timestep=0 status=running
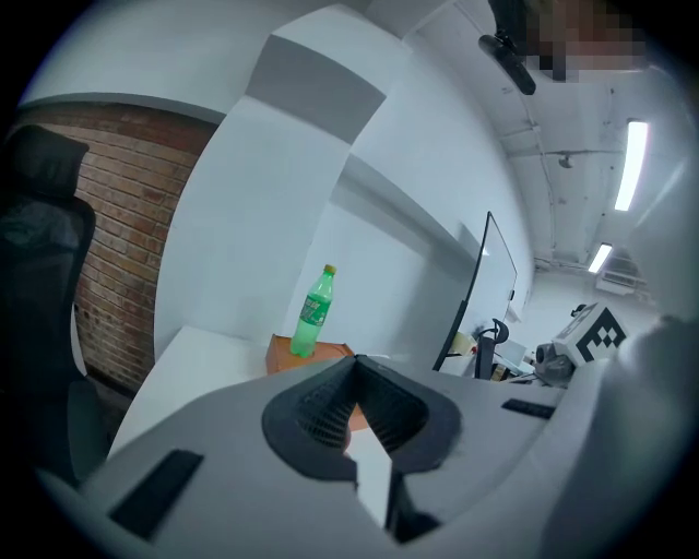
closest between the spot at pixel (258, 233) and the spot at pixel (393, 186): the spot at pixel (258, 233)
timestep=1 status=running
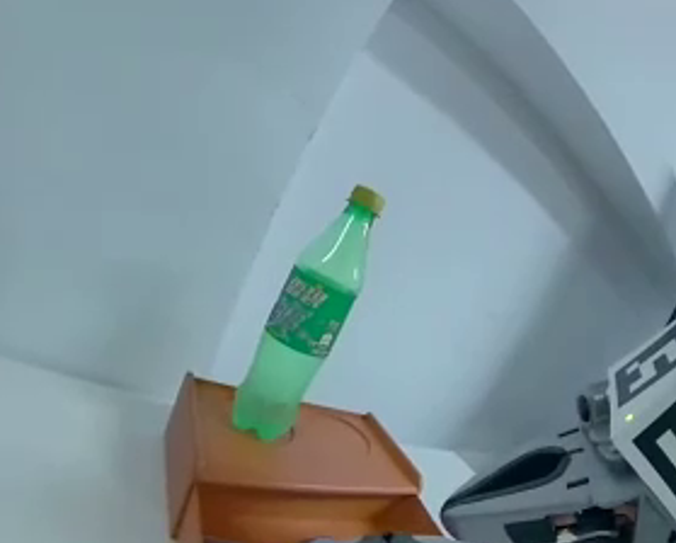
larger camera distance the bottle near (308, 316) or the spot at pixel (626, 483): the bottle near (308, 316)
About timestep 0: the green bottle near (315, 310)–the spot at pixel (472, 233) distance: 114.9 centimeters
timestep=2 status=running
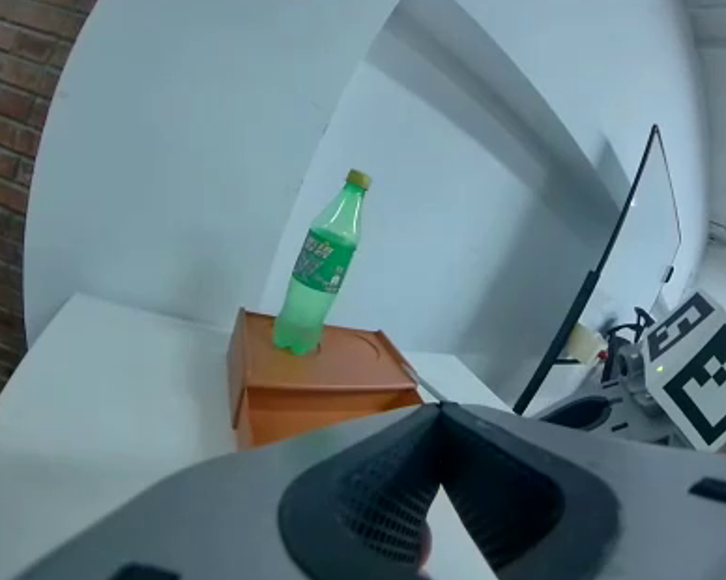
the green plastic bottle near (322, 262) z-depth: 32.3 centimeters
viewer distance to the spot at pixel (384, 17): 33.6 centimeters
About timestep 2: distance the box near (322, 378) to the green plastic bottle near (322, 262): 14.0 centimeters
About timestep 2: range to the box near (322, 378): 34.6 centimeters
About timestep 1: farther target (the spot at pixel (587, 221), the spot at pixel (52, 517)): the spot at pixel (587, 221)
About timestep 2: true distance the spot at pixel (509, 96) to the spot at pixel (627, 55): 61.9 centimeters
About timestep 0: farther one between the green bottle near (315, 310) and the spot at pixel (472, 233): the spot at pixel (472, 233)
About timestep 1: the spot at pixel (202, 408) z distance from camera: 30.8 centimeters
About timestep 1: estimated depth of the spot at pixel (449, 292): 76.3 centimeters
